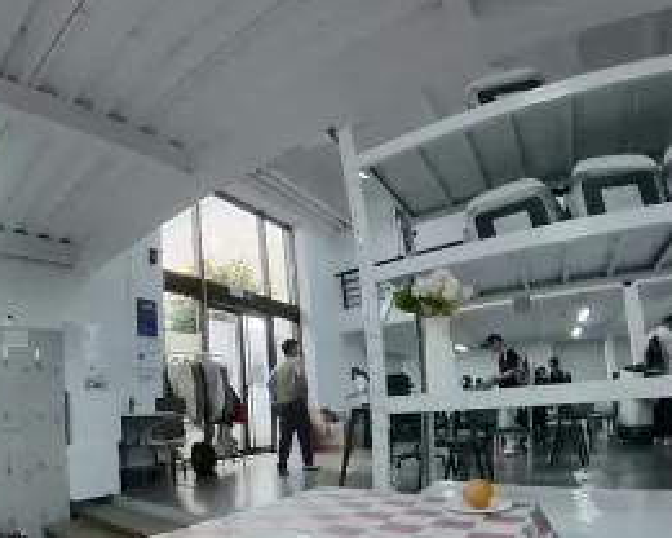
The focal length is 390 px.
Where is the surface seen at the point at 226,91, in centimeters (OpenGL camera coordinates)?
(-59.2, 109.0, -236.4)

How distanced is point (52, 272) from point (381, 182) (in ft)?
10.70

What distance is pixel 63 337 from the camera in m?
2.79

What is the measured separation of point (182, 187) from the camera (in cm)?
283.7

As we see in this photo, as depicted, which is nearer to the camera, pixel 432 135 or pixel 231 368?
pixel 432 135

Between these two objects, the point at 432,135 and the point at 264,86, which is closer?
the point at 432,135

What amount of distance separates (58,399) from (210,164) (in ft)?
7.43

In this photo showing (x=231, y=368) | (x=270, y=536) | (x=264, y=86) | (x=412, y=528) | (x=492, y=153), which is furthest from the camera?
(x=231, y=368)

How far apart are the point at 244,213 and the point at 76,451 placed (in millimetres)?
4609

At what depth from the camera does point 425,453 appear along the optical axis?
1.64 meters

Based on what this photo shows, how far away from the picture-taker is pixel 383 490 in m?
1.14

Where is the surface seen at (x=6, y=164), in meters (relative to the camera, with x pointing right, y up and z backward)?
(-2.221, 0.941, -2.262)

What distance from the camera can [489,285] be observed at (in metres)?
1.70

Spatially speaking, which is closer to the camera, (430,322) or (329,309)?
(430,322)

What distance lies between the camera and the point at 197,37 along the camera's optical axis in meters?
1.96

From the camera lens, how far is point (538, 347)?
633.8cm

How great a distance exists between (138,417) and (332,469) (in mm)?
2140

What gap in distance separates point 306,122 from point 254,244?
412.1 centimetres

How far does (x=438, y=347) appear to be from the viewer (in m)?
1.28

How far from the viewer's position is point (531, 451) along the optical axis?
4.12 meters

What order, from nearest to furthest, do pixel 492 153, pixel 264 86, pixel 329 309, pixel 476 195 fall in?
pixel 492 153
pixel 476 195
pixel 264 86
pixel 329 309

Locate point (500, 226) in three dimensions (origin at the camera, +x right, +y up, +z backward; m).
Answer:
(0.554, 0.158, -1.421)

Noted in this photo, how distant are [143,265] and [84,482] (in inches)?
97.82
